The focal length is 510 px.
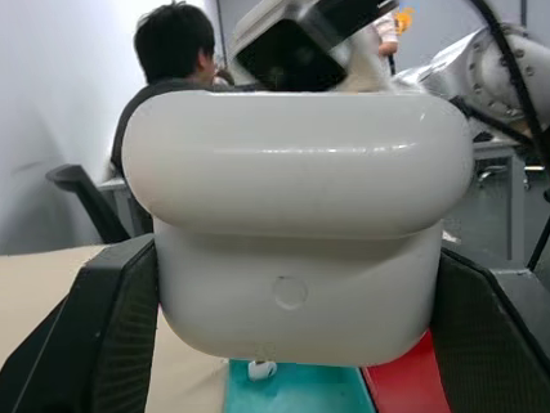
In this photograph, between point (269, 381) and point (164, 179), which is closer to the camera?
point (164, 179)

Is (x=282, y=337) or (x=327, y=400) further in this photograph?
(x=327, y=400)

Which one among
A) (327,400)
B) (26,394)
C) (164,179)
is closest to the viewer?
(26,394)

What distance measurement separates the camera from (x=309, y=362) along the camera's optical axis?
94 mm

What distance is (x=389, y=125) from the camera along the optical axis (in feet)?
0.257

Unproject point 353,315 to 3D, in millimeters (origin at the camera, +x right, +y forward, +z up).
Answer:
(14, 89, -19)

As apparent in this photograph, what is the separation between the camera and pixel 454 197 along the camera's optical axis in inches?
3.14

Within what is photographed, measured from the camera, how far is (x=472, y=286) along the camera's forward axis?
81 millimetres

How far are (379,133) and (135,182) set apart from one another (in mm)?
40

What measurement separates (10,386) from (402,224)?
5.9 centimetres

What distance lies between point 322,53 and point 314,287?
155 millimetres

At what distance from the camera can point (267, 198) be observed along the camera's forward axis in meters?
0.078

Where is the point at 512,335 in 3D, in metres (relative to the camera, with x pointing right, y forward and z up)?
(0.032, 0.067, -0.017)

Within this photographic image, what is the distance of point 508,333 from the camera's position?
6.8 centimetres

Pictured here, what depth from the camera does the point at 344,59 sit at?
22.4 centimetres

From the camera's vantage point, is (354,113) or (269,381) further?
(269,381)

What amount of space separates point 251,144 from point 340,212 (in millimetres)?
17

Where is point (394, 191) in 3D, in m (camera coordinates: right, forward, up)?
(0.018, 0.076, 0.002)

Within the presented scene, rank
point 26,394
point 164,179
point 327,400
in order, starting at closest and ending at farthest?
point 26,394 → point 164,179 → point 327,400

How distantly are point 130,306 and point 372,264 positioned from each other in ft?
0.133

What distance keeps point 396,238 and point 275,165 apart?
25 mm

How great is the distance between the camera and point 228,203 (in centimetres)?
7.9

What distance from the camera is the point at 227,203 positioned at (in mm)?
79
